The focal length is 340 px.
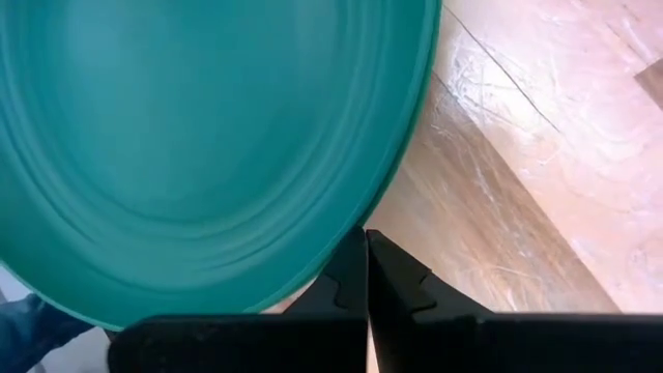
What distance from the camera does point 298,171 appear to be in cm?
13.8

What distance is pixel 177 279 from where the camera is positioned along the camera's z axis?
15.4 centimetres

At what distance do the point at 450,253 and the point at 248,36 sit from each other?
119 mm

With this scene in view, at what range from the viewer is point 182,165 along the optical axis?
154mm

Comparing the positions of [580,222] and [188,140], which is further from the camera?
[188,140]

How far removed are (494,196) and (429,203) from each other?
2.3cm

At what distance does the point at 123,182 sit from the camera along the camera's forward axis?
0.164 metres

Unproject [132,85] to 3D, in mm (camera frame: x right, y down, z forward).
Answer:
(-96, -49, 157)

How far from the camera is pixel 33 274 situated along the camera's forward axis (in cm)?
15.9

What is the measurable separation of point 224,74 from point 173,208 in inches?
2.64

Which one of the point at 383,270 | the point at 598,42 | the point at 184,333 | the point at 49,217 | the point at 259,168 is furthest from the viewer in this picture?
the point at 49,217

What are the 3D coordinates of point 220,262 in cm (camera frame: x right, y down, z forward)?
(-5.1, 3.3, 14.9)

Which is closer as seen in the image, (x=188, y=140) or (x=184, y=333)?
(x=184, y=333)

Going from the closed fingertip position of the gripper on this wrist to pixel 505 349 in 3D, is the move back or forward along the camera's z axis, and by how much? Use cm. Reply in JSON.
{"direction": "back", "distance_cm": 7.4}

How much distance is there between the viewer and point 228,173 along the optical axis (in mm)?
148

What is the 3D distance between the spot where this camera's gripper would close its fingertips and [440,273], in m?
0.039

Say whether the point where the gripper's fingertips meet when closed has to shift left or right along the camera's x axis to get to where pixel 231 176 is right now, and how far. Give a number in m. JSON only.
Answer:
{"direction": "left", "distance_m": 0.056}

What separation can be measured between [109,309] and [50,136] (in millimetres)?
95

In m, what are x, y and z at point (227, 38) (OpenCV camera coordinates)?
(-0.045, -0.063, 0.140)

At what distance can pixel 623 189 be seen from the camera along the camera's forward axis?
4.14 inches

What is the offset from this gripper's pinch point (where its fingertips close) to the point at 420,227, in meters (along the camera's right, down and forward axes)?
(0.023, -0.003, 0.023)

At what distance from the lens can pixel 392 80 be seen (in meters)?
0.119

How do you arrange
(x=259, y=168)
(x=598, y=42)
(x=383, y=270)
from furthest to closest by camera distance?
1. (x=259, y=168)
2. (x=598, y=42)
3. (x=383, y=270)

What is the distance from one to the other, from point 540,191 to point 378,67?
7.1 cm

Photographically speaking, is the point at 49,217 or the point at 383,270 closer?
the point at 383,270

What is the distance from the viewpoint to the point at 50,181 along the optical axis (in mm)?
170
